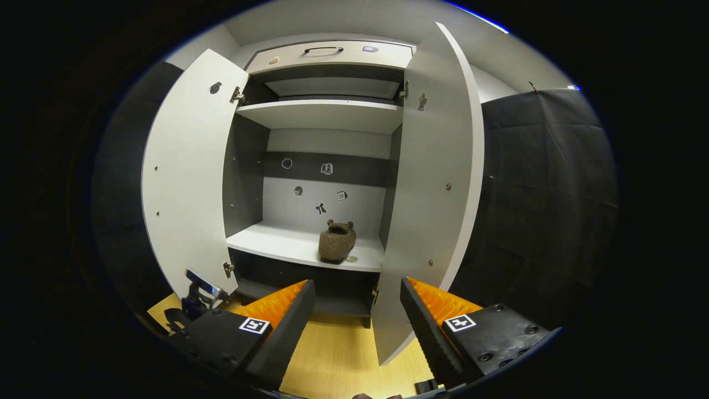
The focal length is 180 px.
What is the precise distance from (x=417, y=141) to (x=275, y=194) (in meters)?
0.610

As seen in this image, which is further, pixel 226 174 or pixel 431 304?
pixel 226 174

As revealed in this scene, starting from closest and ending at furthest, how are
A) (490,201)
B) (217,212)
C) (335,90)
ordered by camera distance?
(217,212)
(335,90)
(490,201)

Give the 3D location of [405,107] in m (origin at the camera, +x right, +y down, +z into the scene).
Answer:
(0.116, -0.254, 0.344)

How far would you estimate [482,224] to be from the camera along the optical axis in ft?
2.962

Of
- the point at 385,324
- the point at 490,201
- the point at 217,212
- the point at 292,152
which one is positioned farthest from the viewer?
the point at 490,201

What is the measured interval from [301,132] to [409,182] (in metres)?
0.543

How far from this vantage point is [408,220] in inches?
11.27

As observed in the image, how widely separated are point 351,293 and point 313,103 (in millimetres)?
655

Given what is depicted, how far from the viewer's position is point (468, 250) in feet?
3.197

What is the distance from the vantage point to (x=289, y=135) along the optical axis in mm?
644

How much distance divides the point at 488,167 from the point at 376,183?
79.9cm

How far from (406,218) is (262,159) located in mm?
608

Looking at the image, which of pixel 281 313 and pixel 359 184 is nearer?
pixel 281 313

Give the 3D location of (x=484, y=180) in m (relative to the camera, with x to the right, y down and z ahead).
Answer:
(0.821, -0.170, 0.911)

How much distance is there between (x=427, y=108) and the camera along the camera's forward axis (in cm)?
21.8

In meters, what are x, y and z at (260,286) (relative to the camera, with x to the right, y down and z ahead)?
(-0.322, 0.316, 0.479)

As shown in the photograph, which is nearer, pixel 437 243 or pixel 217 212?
pixel 437 243

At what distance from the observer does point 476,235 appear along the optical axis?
93.9 cm

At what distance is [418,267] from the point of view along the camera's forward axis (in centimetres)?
21.3

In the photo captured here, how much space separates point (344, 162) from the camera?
0.670 metres

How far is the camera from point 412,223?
269 millimetres

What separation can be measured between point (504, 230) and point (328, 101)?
105.7 cm
